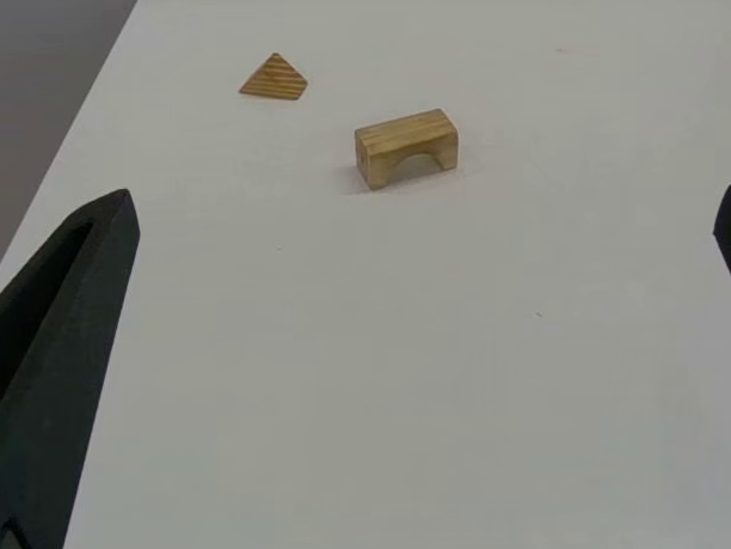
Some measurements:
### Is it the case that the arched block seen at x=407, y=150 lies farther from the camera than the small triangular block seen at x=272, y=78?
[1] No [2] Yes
[1] No

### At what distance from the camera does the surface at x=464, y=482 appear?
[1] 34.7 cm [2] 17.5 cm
[1] 34.7 cm

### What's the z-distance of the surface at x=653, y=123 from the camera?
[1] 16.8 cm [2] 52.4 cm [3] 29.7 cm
[2] 52.4 cm

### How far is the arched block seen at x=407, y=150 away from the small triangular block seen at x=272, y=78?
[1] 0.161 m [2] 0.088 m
[1] 0.161 m

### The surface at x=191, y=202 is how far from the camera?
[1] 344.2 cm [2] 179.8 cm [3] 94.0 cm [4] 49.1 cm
[4] 49.1 cm

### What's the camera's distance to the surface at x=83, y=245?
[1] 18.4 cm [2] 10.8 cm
[2] 10.8 cm

